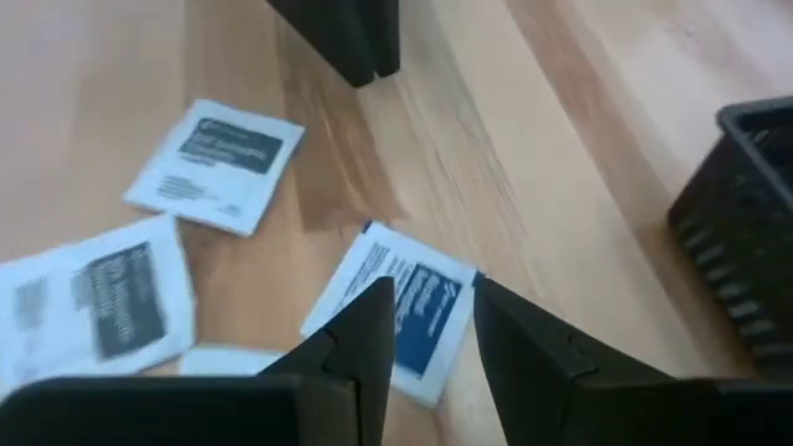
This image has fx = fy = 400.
If the camera had to face the black bin at (x=731, y=212) squarely, which way would it rotate, left or right? Answer: Right
After a vertical flip (top swapped with bottom), which half of the image would the black bin at (x=731, y=212) be in, right or left? Answer: Right
Would a rule saying the gripper must be to the right of the white alcohol wipe packet at (x=207, y=180), in the camera's view, be satisfied? Answer: Yes
Suppose the image is cut in two down the middle and only the left piece is saved. Is the white alcohol wipe packet at (x=207, y=180) in the saved piece? Answer: Yes
